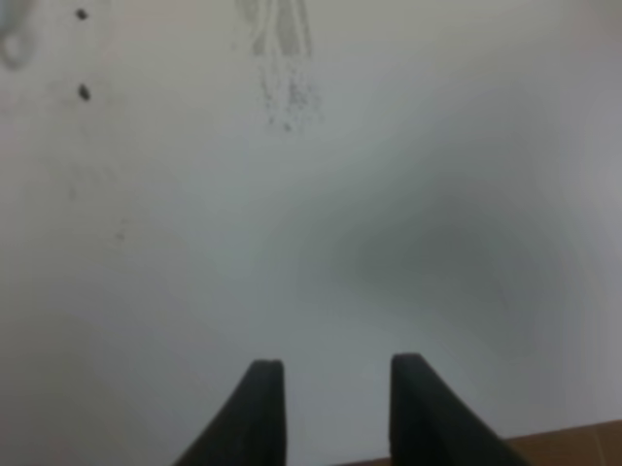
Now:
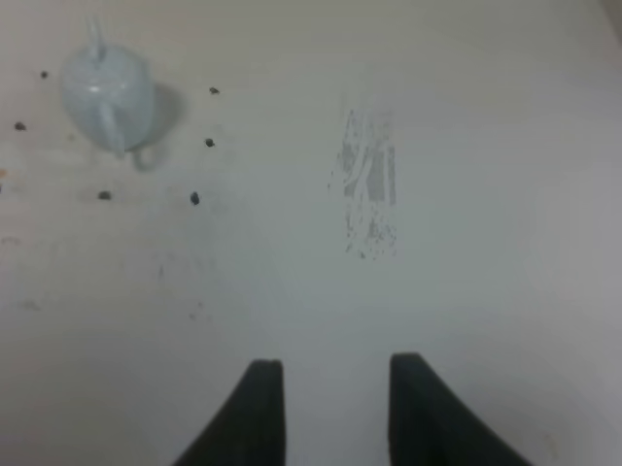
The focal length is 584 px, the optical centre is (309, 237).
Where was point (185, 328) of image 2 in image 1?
[111, 250]
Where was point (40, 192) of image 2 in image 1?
out of view
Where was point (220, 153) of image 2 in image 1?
[97, 27]
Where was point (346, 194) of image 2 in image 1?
[256, 53]
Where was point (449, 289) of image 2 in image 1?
[383, 149]
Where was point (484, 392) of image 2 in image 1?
[428, 254]
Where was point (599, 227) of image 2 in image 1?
[537, 39]
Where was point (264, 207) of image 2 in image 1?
[166, 87]
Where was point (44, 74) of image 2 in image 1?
out of view
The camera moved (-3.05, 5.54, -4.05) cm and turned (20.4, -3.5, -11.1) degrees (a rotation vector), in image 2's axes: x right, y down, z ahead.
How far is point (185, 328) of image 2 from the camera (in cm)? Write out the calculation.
Match in image 1: (111, 250)
Lens distortion: small
Corrected for the turn = (111, 250) rotated by (-20.4, 3.5, 11.1) degrees = (120, 427)
Parallax in y = 427 − 328 = 99 px
Pixels from centre = 427 − 237 = 190 px
Depth = (focal length × move down − pixels from centre × move ahead) / parallax = (584 × 5.54 − 190 × (-4.05)) / 99 = (3235.36 − (-769.5)) / 99 = 4004.86 / 99 = 40.5 cm
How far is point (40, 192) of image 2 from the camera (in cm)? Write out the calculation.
Match in image 1: out of view, so can't triangulate
Depth ≈ 46.9 cm
